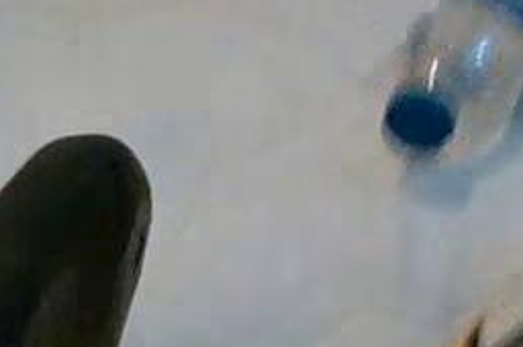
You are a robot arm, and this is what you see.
1. Which image direction, left or right, takes a centred tool toward the bottle at pixel column 485, row 56? Answer in JSON.
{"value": "right"}
2. The bottle at pixel column 485, row 56 sits toward which compass direction, west or east, if this photo was taken with the camera level and looking south? Answer in JSON.
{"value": "west"}
3. If the image is covered over from the bottom upward, is the blue cap at pixel column 419, row 117 hidden before the bottle at pixel column 485, row 56? Answer in JSON.
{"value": "yes"}
